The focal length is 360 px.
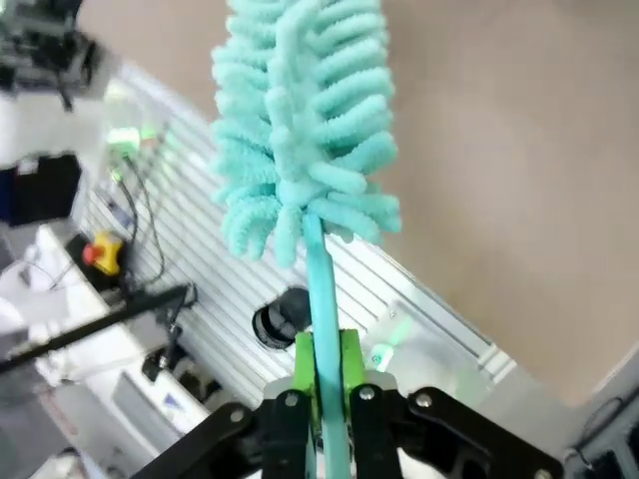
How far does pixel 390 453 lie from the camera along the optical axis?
78 mm

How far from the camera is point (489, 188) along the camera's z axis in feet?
1.107

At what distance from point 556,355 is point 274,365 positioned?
42.7 centimetres

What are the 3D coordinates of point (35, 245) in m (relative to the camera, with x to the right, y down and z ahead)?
(-0.755, -0.012, 0.800)

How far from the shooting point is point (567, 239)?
0.985 ft

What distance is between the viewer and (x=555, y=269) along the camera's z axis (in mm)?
311

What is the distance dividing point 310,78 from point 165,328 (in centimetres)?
66.5

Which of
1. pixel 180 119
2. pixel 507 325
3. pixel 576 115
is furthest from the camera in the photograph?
pixel 180 119

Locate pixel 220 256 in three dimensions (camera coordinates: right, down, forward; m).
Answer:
(-0.151, 0.011, 0.600)

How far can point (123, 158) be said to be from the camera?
0.698 m

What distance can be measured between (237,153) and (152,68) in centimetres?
52.5

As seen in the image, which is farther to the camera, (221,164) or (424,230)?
(424,230)

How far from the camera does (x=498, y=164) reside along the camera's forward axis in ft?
1.076

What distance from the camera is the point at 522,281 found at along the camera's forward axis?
1.092ft

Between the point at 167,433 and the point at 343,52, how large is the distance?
0.752 meters

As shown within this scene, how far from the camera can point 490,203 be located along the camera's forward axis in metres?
0.339

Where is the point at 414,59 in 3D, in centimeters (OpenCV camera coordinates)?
(11.6, -21.1, 35.3)

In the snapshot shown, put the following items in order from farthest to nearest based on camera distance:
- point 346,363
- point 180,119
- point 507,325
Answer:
point 180,119 > point 507,325 > point 346,363

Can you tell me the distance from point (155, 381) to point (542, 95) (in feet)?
2.505

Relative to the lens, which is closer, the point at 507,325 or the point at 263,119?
the point at 263,119

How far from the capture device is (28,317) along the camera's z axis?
591 millimetres

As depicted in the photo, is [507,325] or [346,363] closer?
[346,363]

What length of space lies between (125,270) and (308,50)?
77.5 centimetres
